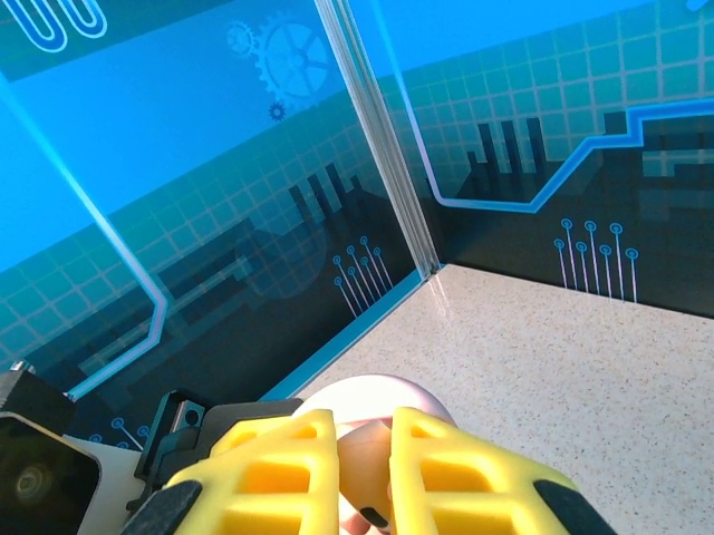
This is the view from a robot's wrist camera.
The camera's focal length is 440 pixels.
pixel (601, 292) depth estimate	696 mm
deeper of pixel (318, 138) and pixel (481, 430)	Pixel (318, 138)
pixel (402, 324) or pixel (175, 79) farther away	Pixel (402, 324)
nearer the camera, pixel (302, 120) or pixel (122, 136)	Pixel (122, 136)
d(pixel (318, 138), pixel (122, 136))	322 mm
